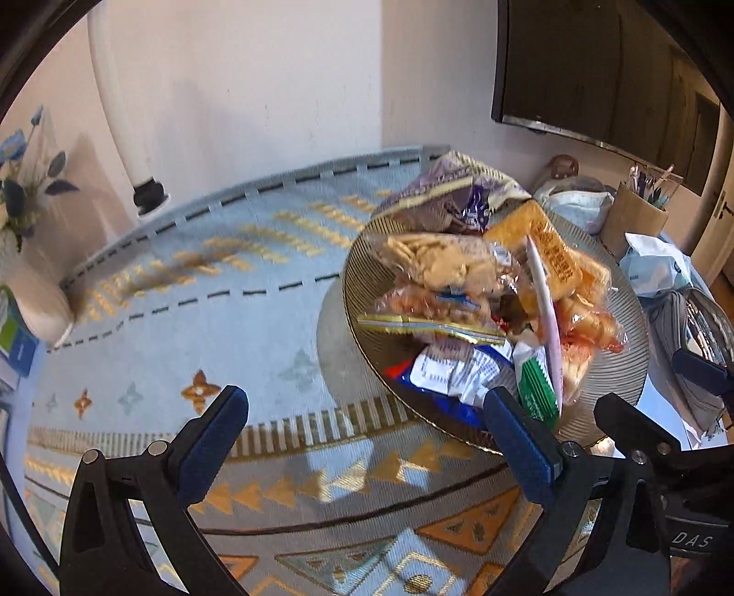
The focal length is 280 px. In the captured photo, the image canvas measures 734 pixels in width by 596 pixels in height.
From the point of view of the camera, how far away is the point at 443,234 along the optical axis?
18.6cm

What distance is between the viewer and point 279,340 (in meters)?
0.253

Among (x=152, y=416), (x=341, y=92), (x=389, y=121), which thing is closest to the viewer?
(x=152, y=416)

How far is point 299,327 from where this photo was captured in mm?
262

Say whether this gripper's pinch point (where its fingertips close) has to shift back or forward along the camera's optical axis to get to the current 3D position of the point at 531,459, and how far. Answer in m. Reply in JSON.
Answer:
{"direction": "back", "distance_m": 0.066}

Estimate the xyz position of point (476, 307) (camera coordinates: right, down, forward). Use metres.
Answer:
(0.068, 0.001, 0.161)

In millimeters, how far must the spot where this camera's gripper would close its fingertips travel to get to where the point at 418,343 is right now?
72

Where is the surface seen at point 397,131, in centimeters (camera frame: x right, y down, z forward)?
(4.3, -22.2, 30.7)

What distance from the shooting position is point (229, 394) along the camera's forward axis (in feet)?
0.306

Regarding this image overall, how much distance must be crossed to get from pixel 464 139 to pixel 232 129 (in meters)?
0.303

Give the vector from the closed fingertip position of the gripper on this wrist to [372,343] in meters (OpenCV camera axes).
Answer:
(0.006, -0.012, 0.047)

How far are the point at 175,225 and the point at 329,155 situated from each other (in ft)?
0.655

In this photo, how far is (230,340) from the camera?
249mm

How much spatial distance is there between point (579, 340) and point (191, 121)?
0.449 m

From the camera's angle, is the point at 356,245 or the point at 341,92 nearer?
the point at 356,245

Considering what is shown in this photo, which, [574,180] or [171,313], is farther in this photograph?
[574,180]

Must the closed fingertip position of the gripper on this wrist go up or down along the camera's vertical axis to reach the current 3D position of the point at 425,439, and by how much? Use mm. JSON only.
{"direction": "down", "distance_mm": 64}

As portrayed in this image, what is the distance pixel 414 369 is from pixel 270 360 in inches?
5.18

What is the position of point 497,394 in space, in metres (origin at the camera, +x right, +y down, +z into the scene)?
(0.052, 0.035, 0.099)

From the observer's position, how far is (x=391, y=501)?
0.531ft

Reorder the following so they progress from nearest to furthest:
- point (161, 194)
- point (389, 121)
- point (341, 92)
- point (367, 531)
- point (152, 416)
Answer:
point (367, 531)
point (152, 416)
point (161, 194)
point (341, 92)
point (389, 121)

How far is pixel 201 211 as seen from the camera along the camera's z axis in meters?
0.241

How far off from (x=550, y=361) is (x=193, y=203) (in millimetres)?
338

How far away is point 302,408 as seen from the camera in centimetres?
21.1

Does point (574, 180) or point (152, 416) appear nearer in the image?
point (152, 416)

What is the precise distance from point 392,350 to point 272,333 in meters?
0.128

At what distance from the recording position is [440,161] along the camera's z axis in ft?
0.570
